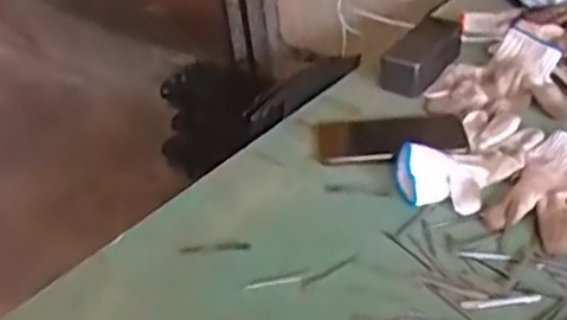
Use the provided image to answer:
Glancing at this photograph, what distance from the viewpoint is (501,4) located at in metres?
1.091

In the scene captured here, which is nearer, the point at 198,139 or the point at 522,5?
the point at 522,5

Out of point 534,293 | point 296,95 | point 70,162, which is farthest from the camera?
point 70,162

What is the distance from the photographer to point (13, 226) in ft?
5.700

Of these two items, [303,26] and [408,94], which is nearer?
[408,94]

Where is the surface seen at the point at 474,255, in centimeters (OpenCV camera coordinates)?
(17.8, 8.9, 68.4)

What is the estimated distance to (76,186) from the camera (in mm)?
1820

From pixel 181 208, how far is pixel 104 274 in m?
0.113

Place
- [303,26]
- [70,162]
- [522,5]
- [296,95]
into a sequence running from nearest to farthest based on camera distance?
[296,95] < [522,5] < [303,26] < [70,162]

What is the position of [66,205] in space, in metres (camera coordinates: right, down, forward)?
(-0.531, 0.112, 1.790)

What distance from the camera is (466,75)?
3.039 feet

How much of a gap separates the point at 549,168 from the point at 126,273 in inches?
17.65

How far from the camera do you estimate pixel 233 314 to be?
2.128 ft

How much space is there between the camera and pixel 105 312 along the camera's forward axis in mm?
660

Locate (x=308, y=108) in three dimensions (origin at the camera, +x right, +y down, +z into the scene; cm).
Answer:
(3.0, -6.3, 89.6)

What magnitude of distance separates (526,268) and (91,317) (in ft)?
1.295

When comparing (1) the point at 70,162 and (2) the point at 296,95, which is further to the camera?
(1) the point at 70,162

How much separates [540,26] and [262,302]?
1.932 feet

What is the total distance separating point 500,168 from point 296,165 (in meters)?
0.218

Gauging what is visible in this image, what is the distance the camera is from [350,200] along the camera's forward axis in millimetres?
763

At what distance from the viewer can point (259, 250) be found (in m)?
0.709

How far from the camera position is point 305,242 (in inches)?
28.04

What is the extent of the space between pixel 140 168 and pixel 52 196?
22.3 cm
